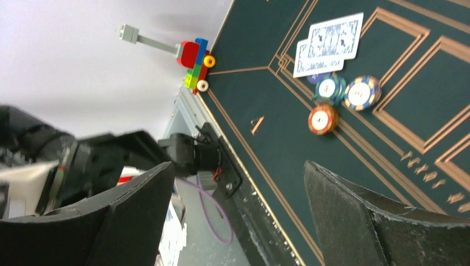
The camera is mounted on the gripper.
<question>From the camera's view, which way would the blue-and-white playing-card pack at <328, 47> have to be slid to move it toward the gripper, left or right?</question>
<answer>left</answer>
<question>Would the NumPy slice img[:, img.shape[1] // 2:] include the blue-and-white playing-card pack?</question>
<answer>yes</answer>
<question>Is there more horizontal room between the card at <335, 33> and the left edge of the photo than between it and the right edge?</question>
<answer>yes</answer>
